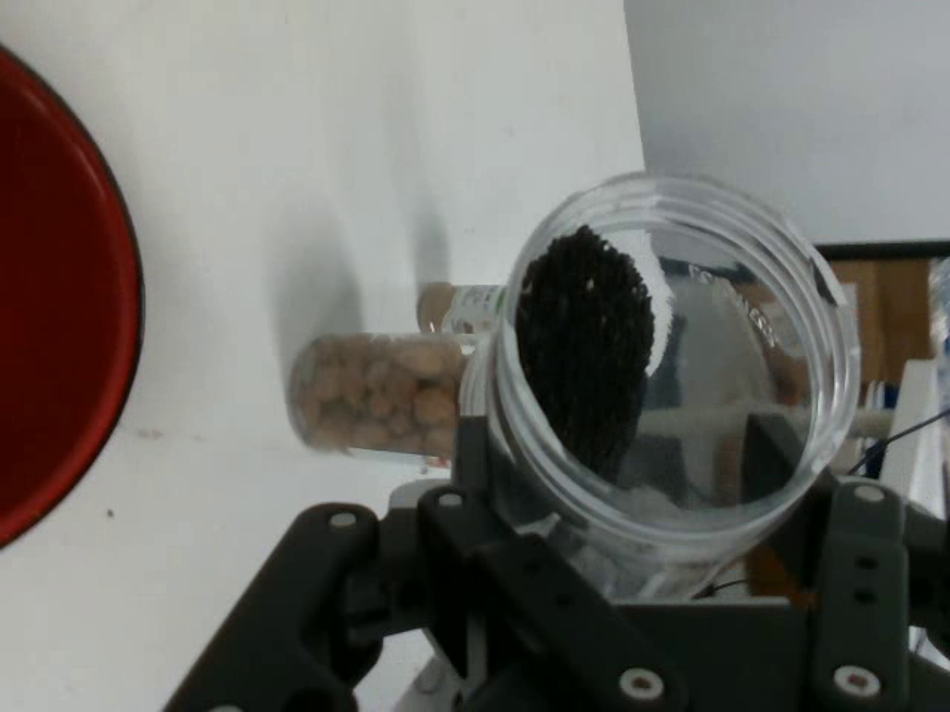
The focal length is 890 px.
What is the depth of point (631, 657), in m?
0.10
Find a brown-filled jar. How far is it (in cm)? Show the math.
Location: (371, 392)
Opposite edges: (371, 450), (378, 336)
Apparent size = sqrt((378 - 371)**2 + (450 - 336)**2) = 114 px
Real size ~ 5.5 cm
Distance = focal length * real size / apparent size = 890 * 5.5 / 114 = 42.9 cm
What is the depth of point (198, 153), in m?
0.39
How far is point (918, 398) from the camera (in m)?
1.05
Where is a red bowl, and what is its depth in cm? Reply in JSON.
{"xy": [60, 297], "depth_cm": 30.0}
